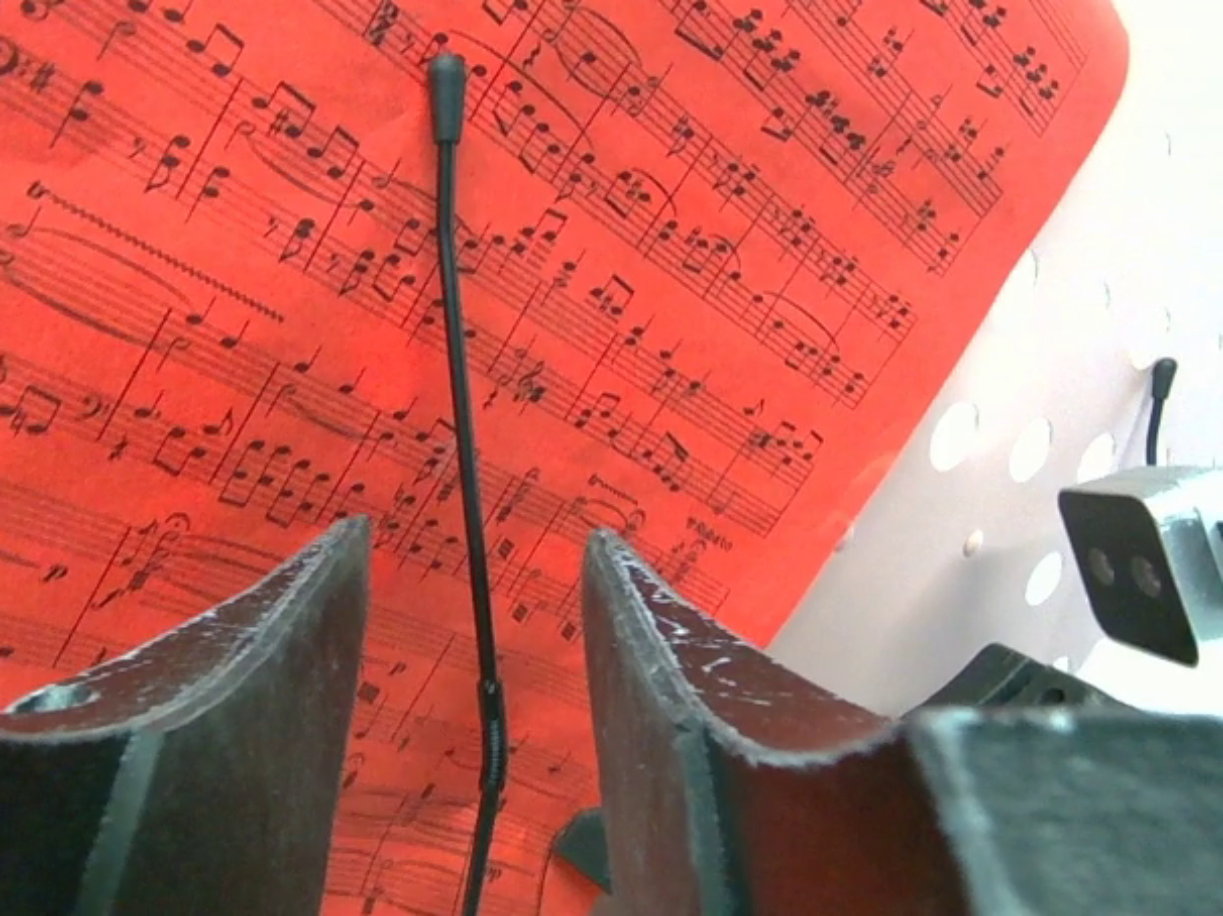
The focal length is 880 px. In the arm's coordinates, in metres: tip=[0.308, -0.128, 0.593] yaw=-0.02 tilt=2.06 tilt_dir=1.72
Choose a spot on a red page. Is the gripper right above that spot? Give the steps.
Red page: at (51, 311)
Spot straight below the gripper: (401, 744)
Gap right in the image ≈ -0.068 m
Gap up in the image ≈ -0.014 m, after correcting for the viewing angle (in raw pixels, the point is above the landing spot)
Image right, in the arm's axes = (cos(yaw), sin(yaw)) = (cos(-0.02), sin(-0.02)) = (1.000, -0.020)
Image up, in the arm's axes = (-sin(yaw), cos(yaw)) = (0.020, 1.000)
Move = gap right * image right + gap up * image up = -0.068 * (1.000, -0.020) + (-0.014) * (0.020, 1.000) = (-0.068, -0.013) m
New position = tip + move = (0.308, -0.128) + (-0.068, -0.013) = (0.240, -0.141) m
Length of the move = sqrt((-0.068)^2 + (-0.013)^2) = 0.069 m
Lined up (within 0.02 m)? 0.069 >= 0.02, so no
